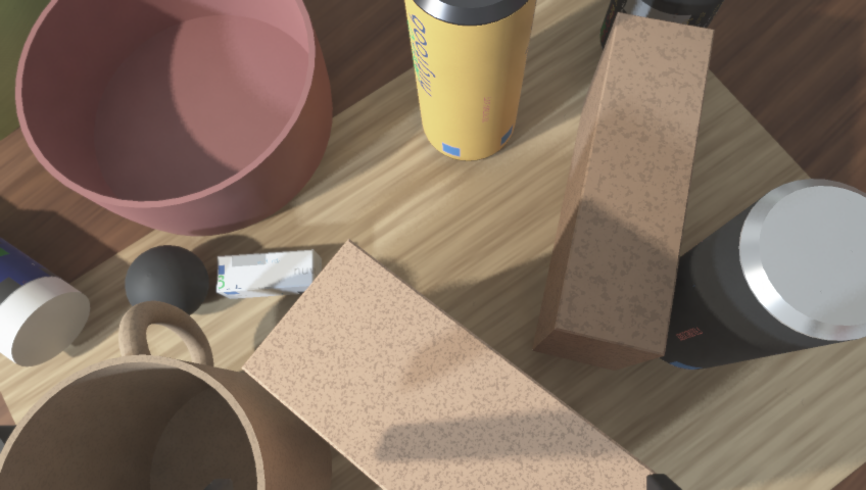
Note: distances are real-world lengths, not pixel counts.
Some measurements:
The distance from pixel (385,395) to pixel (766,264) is 12 centimetres.
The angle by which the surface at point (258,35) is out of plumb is 90 degrees.
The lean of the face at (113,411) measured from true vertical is 0 degrees.
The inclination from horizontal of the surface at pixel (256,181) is 90 degrees.
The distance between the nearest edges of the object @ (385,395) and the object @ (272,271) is 4 centimetres.
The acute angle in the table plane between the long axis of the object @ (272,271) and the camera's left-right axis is 3 degrees.
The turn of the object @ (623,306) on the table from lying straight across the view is 76 degrees.
